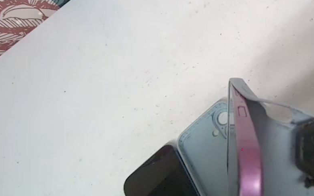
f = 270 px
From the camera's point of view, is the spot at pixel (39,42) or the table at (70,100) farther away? spot at pixel (39,42)
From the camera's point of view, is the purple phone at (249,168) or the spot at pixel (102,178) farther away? spot at pixel (102,178)
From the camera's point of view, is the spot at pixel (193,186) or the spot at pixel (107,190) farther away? spot at pixel (107,190)
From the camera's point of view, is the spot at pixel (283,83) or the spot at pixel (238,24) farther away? spot at pixel (238,24)
